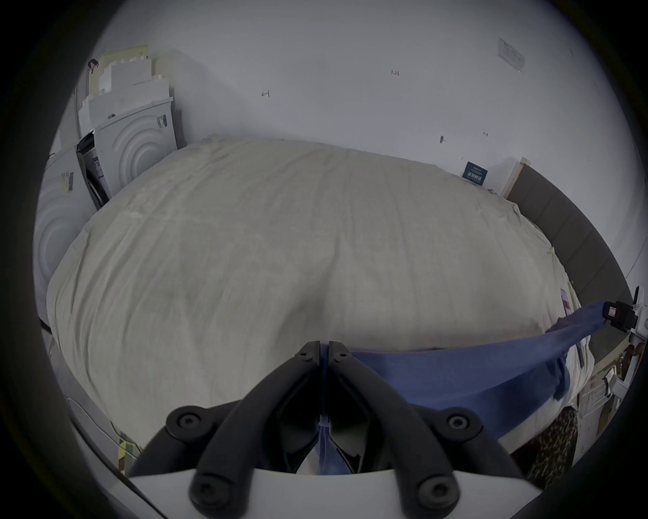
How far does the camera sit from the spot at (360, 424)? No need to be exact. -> 6 cm
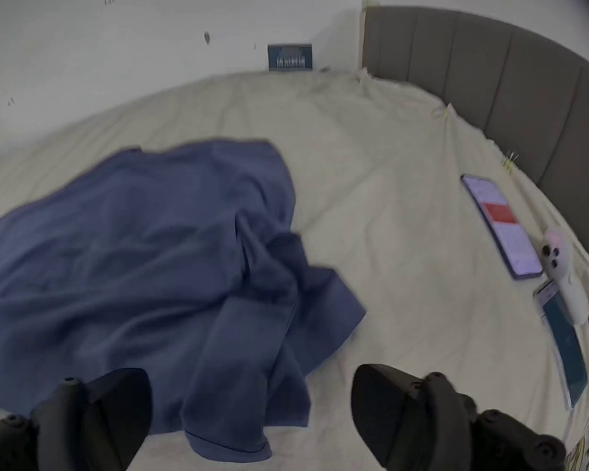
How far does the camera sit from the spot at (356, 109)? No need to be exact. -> 43 cm
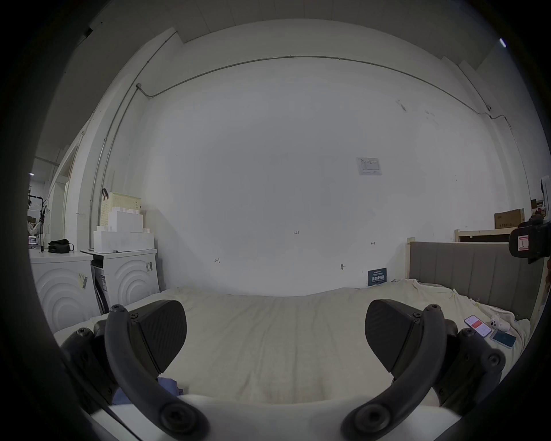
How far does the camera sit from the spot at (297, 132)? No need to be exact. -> 126 cm
